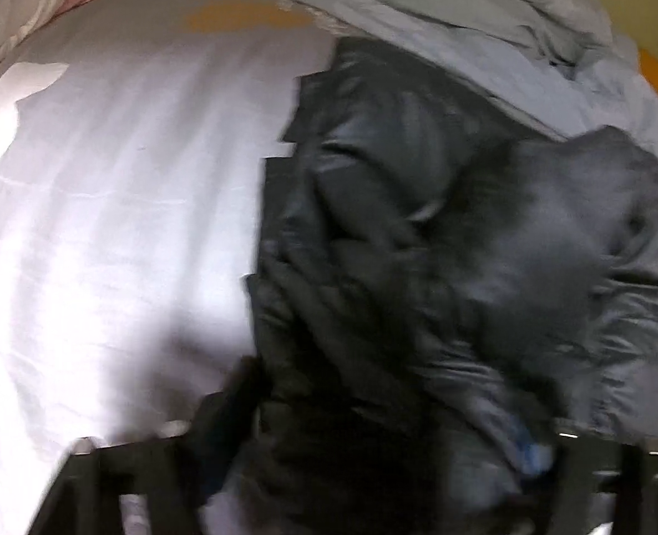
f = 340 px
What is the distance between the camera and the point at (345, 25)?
The point at (345, 25) sits about 33.2 centimeters away.
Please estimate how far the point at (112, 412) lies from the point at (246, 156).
13.9 centimeters
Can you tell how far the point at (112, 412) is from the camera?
It's about 9.6 centimeters away.
